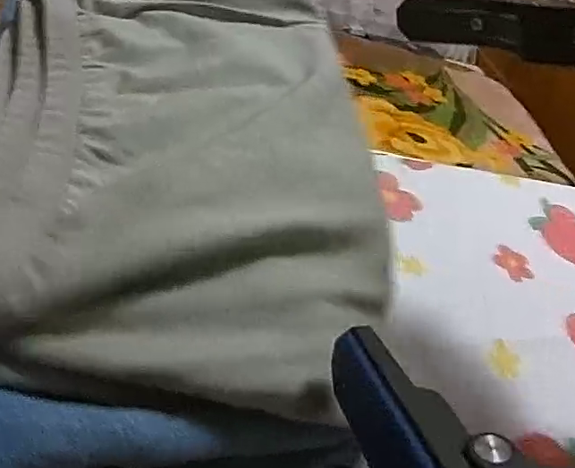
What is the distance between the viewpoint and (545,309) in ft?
1.112

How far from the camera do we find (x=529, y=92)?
6.458 feet

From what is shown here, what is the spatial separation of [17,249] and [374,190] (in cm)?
11.8

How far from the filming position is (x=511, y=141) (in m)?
1.240

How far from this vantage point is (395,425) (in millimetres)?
90

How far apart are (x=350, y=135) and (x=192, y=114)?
0.200 feet

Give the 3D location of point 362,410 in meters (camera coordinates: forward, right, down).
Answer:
(0.104, 0.016, 0.034)

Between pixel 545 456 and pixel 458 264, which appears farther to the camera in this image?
pixel 458 264

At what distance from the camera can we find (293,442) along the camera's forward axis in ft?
0.458

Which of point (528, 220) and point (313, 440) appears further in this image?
point (528, 220)

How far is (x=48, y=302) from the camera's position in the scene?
115 mm

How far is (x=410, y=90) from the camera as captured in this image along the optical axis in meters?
1.279

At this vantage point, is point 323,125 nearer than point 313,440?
No

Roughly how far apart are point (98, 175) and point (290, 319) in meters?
0.066

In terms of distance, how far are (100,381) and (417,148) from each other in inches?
39.79

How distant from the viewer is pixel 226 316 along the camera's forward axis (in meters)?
0.135

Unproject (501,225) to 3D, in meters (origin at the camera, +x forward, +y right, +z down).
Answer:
(0.393, 0.162, -0.004)

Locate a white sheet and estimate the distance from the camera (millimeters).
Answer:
(555, 310), 341 millimeters
